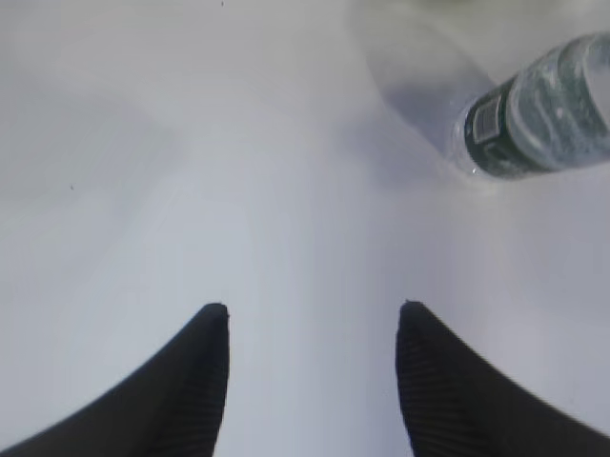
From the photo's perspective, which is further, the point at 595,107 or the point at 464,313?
the point at 464,313

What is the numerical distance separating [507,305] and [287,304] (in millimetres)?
146

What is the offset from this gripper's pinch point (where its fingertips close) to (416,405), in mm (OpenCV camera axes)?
(22, 10, -17)

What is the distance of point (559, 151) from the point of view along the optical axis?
22.0 cm

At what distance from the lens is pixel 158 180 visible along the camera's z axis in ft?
0.988

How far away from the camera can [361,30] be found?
1.020 ft

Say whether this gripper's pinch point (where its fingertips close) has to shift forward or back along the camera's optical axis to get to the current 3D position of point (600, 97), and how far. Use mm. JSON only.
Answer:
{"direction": "forward", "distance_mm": 67}

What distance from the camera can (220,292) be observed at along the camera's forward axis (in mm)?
302

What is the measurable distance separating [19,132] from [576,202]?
363 millimetres

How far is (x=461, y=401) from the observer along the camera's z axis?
0.078 m

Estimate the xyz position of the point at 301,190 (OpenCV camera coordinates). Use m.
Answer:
(-0.002, -0.015, 0.306)

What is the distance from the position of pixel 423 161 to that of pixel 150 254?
0.616 ft

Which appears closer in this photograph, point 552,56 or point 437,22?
point 552,56

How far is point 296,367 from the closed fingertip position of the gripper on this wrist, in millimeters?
195

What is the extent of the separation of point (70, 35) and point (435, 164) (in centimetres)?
24.9

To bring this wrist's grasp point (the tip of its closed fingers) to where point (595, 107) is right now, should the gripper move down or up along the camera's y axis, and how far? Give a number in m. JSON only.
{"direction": "up", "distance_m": 0.075}

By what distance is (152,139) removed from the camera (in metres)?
0.301

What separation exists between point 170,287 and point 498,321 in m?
0.215

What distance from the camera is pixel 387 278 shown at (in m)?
0.308

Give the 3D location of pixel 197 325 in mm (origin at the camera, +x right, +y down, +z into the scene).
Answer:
(-24, 25, 104)

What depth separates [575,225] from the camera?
1.036 ft

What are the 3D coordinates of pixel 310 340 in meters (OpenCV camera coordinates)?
(0.003, 0.083, 0.304)

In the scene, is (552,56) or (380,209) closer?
(552,56)

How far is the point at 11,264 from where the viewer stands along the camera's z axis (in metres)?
0.294

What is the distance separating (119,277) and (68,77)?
0.429 ft
